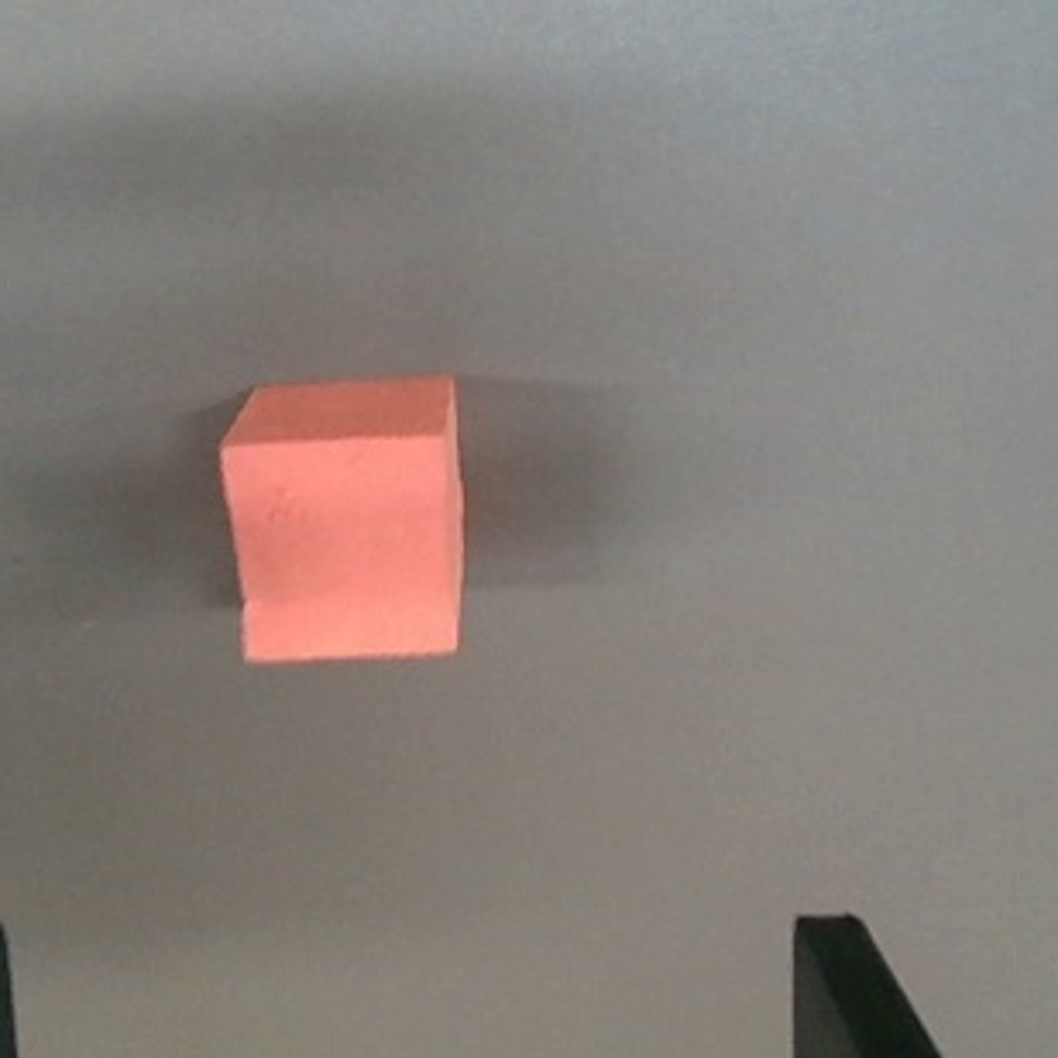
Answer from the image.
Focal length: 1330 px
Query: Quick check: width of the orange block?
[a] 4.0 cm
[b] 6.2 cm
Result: [b] 6.2 cm
